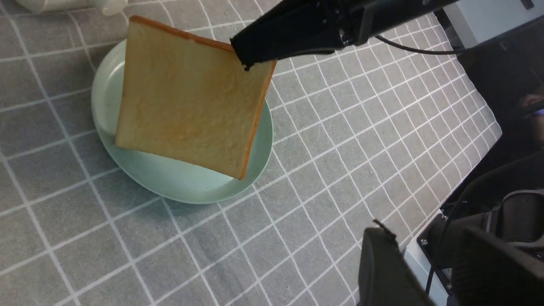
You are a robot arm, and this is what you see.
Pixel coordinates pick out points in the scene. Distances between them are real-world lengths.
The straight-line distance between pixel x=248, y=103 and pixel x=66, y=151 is 0.159 m.
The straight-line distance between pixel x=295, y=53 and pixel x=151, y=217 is 0.195 m.
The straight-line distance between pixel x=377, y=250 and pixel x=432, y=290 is 0.494 m.
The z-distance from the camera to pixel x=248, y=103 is 0.314 m.
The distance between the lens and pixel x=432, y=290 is 0.524 m.
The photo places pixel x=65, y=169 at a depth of 0.320 m.
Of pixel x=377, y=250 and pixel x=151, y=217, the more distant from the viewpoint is pixel x=151, y=217.
